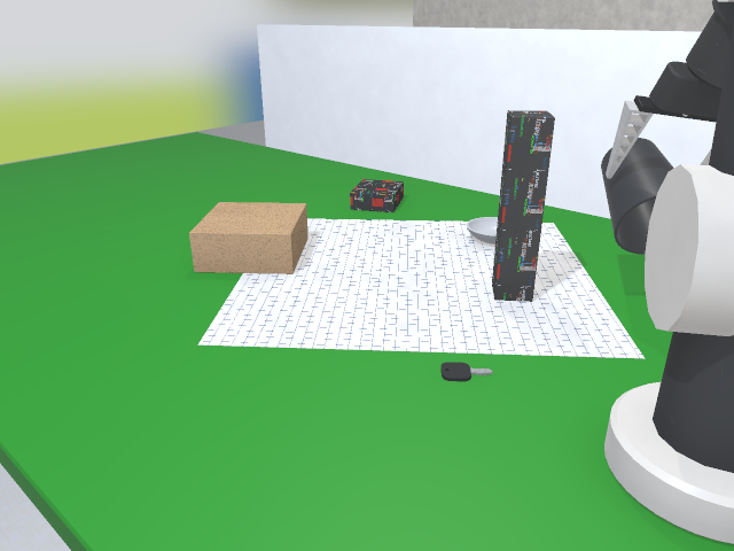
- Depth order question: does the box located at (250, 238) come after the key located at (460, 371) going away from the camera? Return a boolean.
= True
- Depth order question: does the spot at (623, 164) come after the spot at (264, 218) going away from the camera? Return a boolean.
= False
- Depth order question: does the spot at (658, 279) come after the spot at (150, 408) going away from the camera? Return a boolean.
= False
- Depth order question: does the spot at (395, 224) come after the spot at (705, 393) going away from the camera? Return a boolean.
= True
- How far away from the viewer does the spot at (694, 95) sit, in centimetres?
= 52.4
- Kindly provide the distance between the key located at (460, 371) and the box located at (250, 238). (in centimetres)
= 32.3
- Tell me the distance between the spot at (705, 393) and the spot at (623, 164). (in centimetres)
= 32.3
